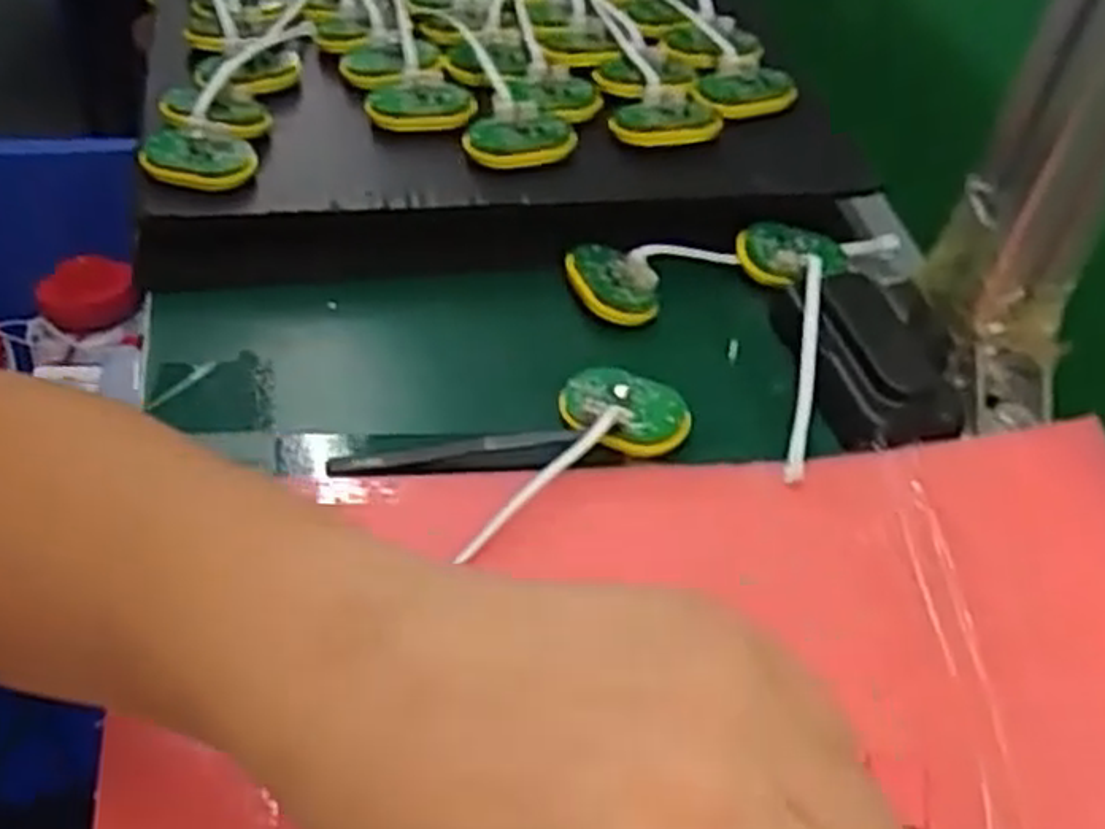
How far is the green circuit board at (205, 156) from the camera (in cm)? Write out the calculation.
Edges: (138, 150), (257, 169)
Real size ≈ 5.8 cm
Apparent size = √((257 − 138)² + (169 − 150)²) = 121 px
Focal length ≈ 1080 px
Distance from the camera = focal length × real size ÷ apparent size = 1080 × 5.8 ÷ 121 = 51.8 cm
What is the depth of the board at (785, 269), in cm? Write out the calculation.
Edges: (746, 228), (800, 479)
Real size ≈ 11.6 cm
Apparent size = √((800 − 746)² + (479 − 228)²) = 257 px
Distance from the camera = focal length × real size ÷ apparent size = 1080 × 11.6 ÷ 257 = 48.7 cm
